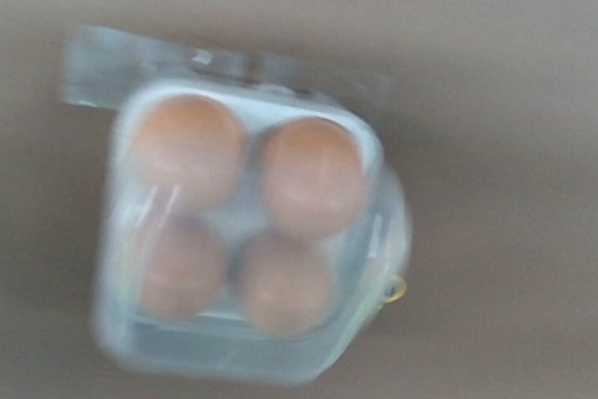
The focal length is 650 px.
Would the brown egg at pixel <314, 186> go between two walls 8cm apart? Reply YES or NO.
YES
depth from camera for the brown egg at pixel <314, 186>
Depth: 23.7cm.
